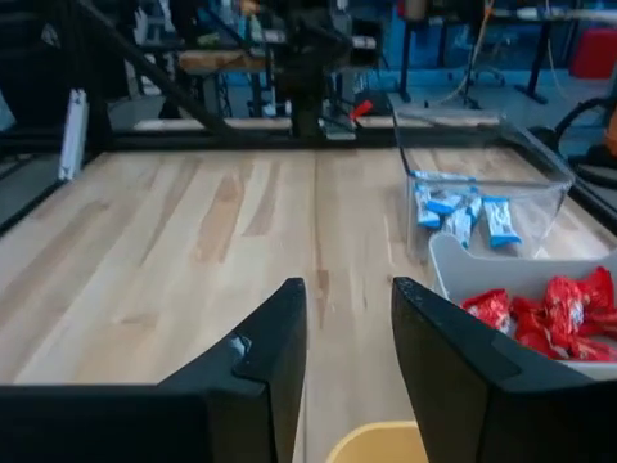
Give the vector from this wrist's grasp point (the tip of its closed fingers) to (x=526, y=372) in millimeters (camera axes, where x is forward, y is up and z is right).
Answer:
(-49, -3, 18)

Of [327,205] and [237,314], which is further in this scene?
[327,205]

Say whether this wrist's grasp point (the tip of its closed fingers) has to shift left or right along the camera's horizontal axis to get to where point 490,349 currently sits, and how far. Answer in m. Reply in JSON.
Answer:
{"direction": "right", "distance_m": 0.017}

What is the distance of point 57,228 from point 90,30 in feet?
1.066

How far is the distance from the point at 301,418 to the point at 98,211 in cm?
49.3

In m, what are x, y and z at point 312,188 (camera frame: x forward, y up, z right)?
(0.734, 0.075, 0.008)

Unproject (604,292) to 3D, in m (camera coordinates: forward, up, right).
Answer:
(0.352, -0.053, 0.256)

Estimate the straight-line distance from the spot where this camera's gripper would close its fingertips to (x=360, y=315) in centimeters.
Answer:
32.6

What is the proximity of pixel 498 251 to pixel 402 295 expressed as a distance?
1.418 ft

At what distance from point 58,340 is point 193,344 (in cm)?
12.7

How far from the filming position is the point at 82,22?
25.97 inches

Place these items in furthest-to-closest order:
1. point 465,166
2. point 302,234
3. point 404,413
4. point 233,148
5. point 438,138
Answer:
1. point 233,148
2. point 438,138
3. point 465,166
4. point 302,234
5. point 404,413

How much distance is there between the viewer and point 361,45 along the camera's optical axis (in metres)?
0.592

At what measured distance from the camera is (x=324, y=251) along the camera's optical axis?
1.775 ft

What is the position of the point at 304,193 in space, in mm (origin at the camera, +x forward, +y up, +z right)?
(711, 64, -7)

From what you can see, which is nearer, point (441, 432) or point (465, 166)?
point (441, 432)

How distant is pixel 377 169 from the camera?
2.697 ft

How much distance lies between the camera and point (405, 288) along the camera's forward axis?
9.8 centimetres

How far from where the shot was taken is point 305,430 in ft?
1.010

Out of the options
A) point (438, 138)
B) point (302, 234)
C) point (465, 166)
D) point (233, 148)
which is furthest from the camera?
point (233, 148)

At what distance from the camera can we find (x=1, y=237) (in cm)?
57.9

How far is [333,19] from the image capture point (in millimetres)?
564

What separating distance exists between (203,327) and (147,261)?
0.512 ft

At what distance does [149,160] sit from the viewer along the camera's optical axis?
87.5 cm

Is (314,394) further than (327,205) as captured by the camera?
No

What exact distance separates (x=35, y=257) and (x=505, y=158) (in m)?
0.776

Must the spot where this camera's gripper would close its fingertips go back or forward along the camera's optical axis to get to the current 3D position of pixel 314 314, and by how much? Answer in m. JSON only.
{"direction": "forward", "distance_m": 0.317}
